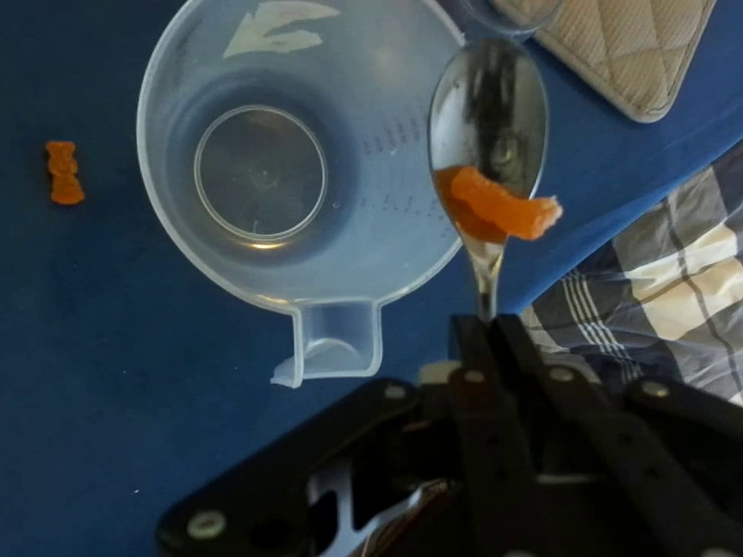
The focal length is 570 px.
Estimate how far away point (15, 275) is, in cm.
26.8
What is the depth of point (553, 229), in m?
0.407
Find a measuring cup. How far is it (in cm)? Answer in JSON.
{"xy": [283, 105], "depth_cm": 31.4}
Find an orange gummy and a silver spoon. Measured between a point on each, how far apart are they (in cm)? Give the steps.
Orange gummy: pixel (521, 217), depth ≈ 16.2 cm
Silver spoon: pixel (490, 97), depth ≈ 16.4 cm
Difference across the image ≈ 3.6 cm
Depth difference = 16.4 − 16.2 = 0.2 cm
Total distance = √(difference across the image² + depth difference²) = √(3.6² + 0.2²) = 3.6 cm
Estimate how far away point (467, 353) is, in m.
0.142
